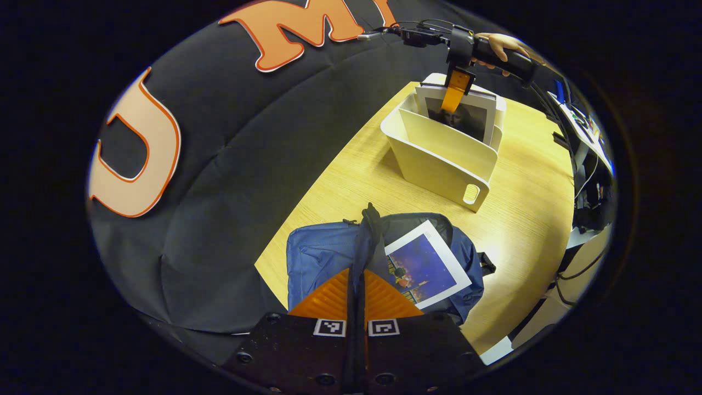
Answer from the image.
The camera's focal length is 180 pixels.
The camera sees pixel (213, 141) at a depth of 0.249 metres.
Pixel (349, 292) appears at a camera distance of 0.102 metres.
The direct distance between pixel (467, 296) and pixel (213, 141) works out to 0.591 metres.
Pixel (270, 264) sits 0.496 metres from the camera.
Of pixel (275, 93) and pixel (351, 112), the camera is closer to pixel (275, 93).
